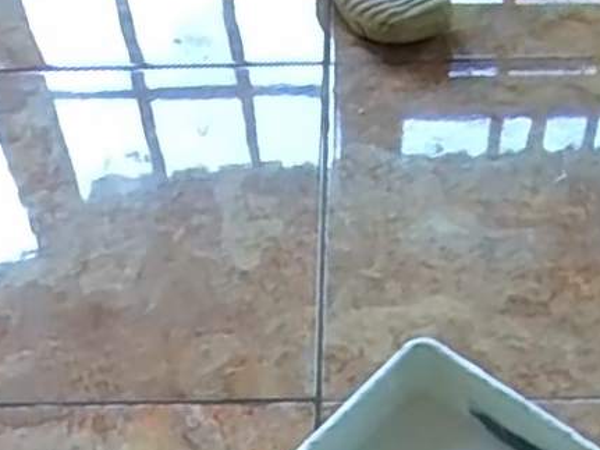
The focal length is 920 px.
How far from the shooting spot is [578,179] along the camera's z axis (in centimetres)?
77.1

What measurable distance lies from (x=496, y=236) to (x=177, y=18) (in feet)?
4.293

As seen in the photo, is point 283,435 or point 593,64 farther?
point 593,64

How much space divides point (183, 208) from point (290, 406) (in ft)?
0.726

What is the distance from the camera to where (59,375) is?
66.1 centimetres

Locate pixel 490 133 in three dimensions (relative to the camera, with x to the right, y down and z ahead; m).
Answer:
(0.172, -0.083, 0.819)

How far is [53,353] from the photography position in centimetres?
67.7

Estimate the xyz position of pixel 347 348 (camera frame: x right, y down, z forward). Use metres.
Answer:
(0.034, 0.089, 0.661)

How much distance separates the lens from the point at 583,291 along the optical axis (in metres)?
0.684

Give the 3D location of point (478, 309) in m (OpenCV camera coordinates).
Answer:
(0.133, 0.063, 0.679)

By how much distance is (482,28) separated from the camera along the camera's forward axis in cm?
93.3

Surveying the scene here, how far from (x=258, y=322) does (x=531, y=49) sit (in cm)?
43.5

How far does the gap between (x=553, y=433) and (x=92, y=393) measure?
31.5cm

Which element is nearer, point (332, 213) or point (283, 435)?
point (283, 435)

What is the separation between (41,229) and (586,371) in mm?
447

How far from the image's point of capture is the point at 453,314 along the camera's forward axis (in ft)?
2.223

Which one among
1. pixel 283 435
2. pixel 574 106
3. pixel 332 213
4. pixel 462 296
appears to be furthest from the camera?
pixel 574 106

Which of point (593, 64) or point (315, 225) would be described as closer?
point (315, 225)

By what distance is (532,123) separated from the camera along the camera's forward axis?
825 mm

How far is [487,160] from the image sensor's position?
797mm

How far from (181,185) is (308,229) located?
0.126 m

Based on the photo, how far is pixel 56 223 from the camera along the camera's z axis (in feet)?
2.535

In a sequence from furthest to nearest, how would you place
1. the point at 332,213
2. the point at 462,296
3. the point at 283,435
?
1. the point at 332,213
2. the point at 462,296
3. the point at 283,435
